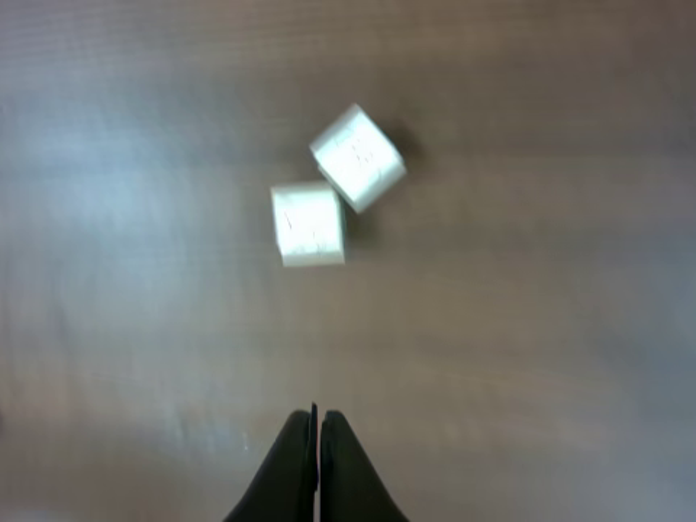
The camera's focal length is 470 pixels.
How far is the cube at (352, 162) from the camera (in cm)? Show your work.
Actual span: about 3.2 cm
Endpoints: (331, 181), (384, 135)
Apparent span = sqrt((384 - 331)^2 + (181 - 135)^2) = 70 px
Depth = focal length * actual span / apparent span = 470 * 3.2 / 70 = 21.5 cm
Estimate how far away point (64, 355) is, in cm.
28.7
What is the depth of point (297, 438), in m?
0.077
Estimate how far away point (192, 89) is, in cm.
25.5
